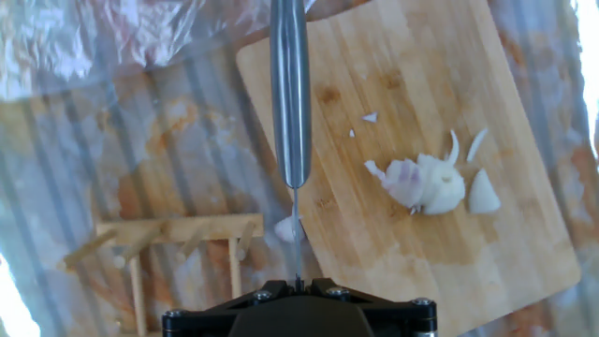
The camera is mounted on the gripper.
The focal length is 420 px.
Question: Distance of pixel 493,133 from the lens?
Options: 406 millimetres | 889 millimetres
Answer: 406 millimetres

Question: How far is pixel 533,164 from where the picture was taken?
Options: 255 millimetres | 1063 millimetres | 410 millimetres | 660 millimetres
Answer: 410 millimetres

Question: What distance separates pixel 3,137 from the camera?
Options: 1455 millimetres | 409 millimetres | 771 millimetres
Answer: 409 millimetres

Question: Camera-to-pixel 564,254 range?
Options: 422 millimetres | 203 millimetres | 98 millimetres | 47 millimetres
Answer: 422 millimetres

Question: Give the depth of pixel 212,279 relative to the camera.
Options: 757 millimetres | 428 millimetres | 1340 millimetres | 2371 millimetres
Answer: 428 millimetres

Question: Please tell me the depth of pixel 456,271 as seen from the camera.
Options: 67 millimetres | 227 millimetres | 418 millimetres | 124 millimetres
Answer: 418 millimetres

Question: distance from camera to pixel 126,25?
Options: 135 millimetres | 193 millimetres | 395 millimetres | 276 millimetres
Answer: 395 millimetres

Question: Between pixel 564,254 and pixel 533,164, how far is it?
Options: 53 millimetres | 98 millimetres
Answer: 98 millimetres

